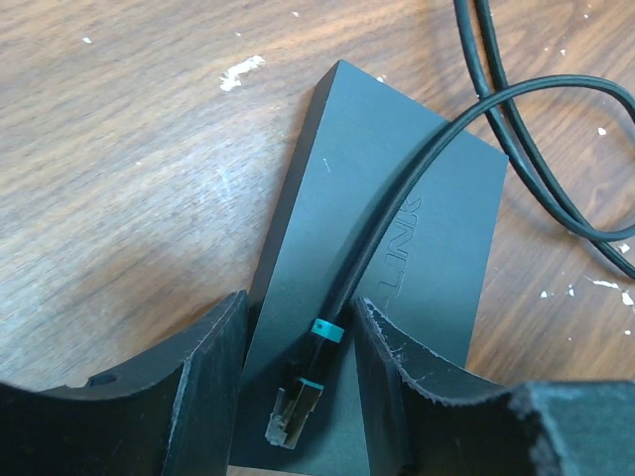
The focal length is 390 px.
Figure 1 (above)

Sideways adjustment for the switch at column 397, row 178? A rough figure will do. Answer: 4 cm to the right.
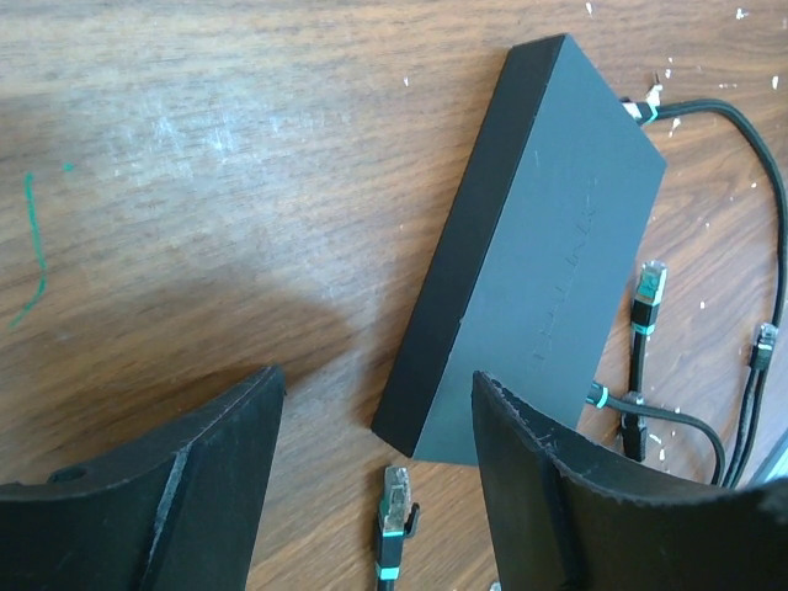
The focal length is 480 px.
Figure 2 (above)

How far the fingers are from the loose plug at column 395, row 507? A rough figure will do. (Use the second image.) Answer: 6 cm.
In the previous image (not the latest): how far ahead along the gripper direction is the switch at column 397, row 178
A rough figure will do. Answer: 4 cm.
